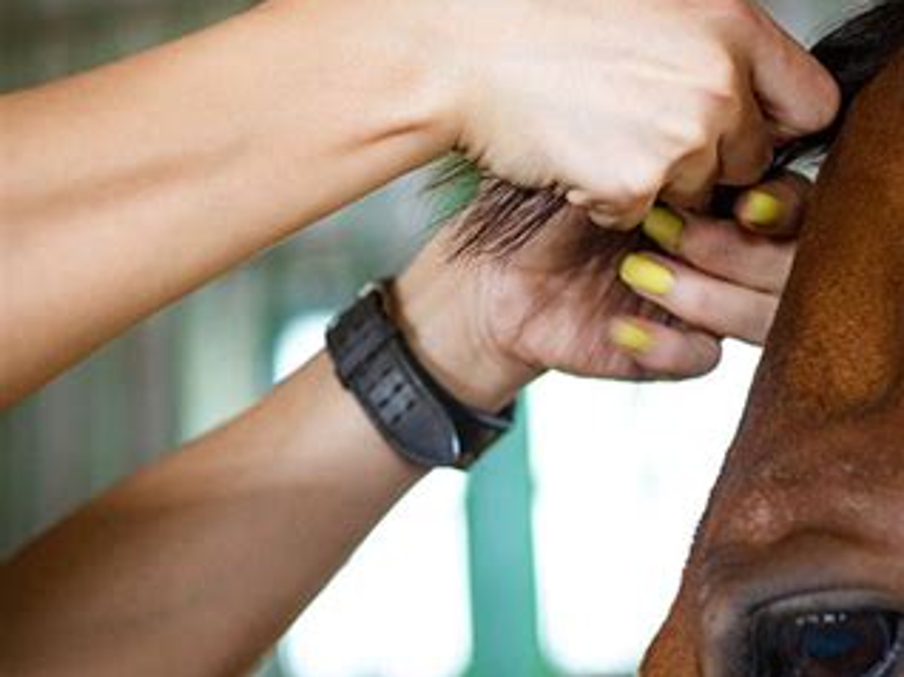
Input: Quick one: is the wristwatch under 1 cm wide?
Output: no
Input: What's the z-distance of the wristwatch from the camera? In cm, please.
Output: 100.3 cm
